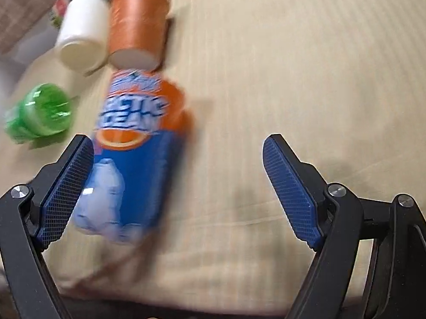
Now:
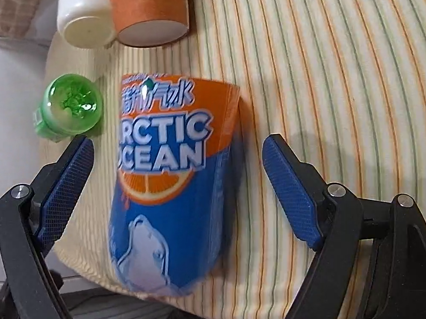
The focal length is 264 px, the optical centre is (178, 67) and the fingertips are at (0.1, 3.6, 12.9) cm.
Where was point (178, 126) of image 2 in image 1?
[147, 102]
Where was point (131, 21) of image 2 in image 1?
[123, 46]
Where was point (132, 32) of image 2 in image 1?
[121, 56]
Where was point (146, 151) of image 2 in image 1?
[123, 114]
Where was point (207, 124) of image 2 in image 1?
[165, 106]
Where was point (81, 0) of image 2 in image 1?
[81, 30]
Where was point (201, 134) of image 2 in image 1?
[160, 111]
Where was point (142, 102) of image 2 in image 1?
[127, 85]
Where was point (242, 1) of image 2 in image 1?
[198, 53]
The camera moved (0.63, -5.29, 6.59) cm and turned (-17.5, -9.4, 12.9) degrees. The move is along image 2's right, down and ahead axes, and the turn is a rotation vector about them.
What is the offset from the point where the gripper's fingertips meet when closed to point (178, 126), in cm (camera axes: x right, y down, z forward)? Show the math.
Match in image 1: (147, 102)
Lens distortion: small
Without the rotation = (147, 102) rotated by (17.5, 9.4, -12.9) degrees = (190, 22)
Shift in y = 22 − 126 = -104 px
Pixels from centre = 22 − 67 = -45 px
Depth = (focal length × move down − pixels from centre × move ahead) ÷ shift = (264 × (-5.29) − (-45) × 6.59) ÷ (-104) = (-1396.56 − (-296.55)) ÷ (-104) = -1100.01 ÷ (-104) = 10.6 cm
Right of the camera = (x − centre x) × depth ÷ focal length = (178 − 178) × 10.6 ÷ 264 = 0.0 cm
Down from the camera = (y − centre y) × depth ÷ focal length = (126 − 67) × 10.6 ÷ 264 = 2.4 cm
Offset = (right, down, depth) − fingertips = (0.0, 2.4, 10.6) − (0.1, 3.6, 12.9) = (-0.1, -1.2, -2.3) cm
Would the fingertips close on that exact spot? maybe
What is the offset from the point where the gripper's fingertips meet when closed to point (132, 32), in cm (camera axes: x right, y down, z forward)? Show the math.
Match in image 1: (121, 56)
Lens distortion: small
Without the rotation = (121, 56) rotated by (17.5, 9.4, -12.9) degrees = (153, -18)
Shift in y = -18 − 32 = -50 px
Pixels from centre = -18 − 67 = -85 px
Depth = (focal length × move down − pixels from centre × move ahead) ÷ shift = (264 × (-5.29) − (-85) × 6.59) ÷ (-50) = (-1396.56 − (-560.15)) ÷ (-50) = -836.41 ÷ (-50) = 16.7 cm
Right of the camera = (x − centre x) × depth ÷ focal length = (132 − 178) × 16.7 ÷ 264 = -2.9 cm
Down from the camera = (y − centre y) × depth ÷ focal length = (32 − 67) × 16.7 ÷ 264 = -2.2 cm
Offset = (right, down, depth) − fingertips = (-2.9, -2.2, 16.7) − (0.1, 3.6, 12.9) = (-3.0, -5.8, 3.8) cm
Would the fingertips close on that exact spot? no
